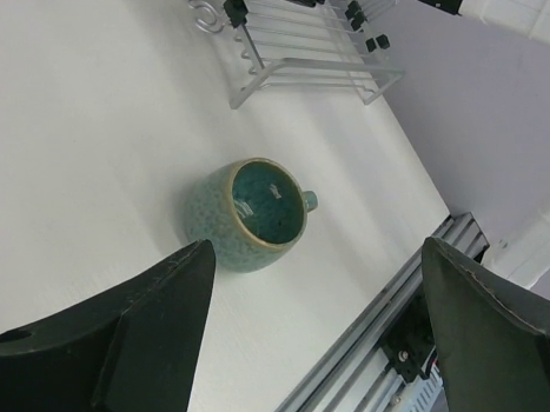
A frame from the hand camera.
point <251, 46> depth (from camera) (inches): 20.8
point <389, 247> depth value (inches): 26.2
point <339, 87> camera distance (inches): 29.0
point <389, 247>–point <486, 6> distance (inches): 14.6
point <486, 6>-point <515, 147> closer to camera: point <486, 6>
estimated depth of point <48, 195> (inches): 15.6
